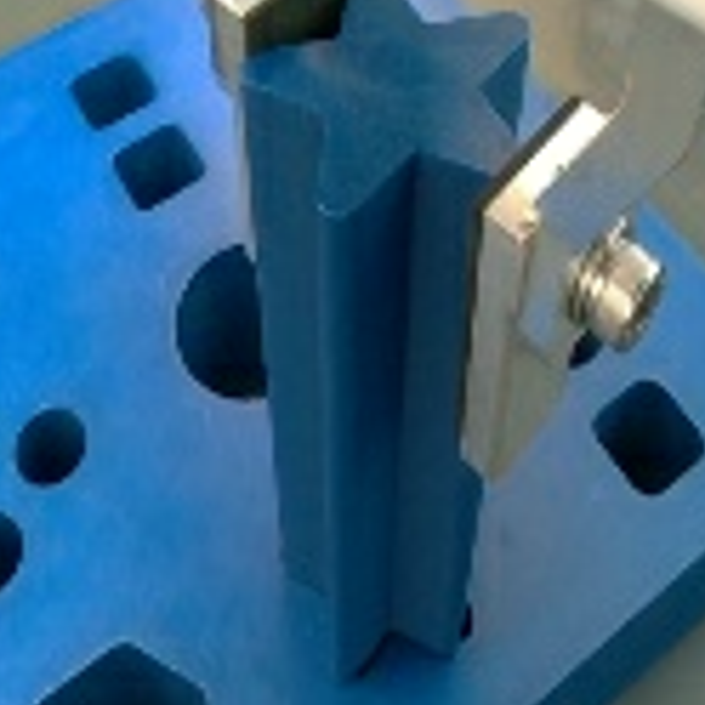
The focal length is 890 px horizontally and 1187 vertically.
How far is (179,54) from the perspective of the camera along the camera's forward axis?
297 millimetres

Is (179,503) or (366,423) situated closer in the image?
(366,423)

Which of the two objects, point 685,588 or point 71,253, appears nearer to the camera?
point 685,588

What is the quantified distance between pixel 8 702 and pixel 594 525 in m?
0.138

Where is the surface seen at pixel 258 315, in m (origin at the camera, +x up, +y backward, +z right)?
(0.008, -0.274, -0.029)

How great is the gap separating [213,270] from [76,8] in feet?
0.611

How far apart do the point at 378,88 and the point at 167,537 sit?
0.112m

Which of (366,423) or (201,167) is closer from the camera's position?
(366,423)

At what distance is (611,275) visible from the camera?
10.9cm

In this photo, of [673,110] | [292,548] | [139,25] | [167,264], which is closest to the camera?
[673,110]

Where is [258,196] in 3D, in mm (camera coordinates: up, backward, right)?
(17, -135, -14)

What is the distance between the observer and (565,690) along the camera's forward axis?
197 millimetres

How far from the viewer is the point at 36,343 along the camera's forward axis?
23.9 centimetres

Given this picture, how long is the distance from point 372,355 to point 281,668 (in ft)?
0.270

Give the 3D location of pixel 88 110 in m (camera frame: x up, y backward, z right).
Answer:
(0.059, -0.299, -0.087)

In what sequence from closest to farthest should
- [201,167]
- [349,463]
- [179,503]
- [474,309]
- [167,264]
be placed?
[474,309], [349,463], [179,503], [167,264], [201,167]

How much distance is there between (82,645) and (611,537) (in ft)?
0.408

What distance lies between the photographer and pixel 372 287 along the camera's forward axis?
124 millimetres

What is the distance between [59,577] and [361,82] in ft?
0.405

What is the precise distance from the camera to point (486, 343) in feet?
0.395

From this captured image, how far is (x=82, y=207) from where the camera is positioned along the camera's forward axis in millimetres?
265

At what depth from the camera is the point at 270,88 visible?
126 mm

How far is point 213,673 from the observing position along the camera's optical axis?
19.2cm
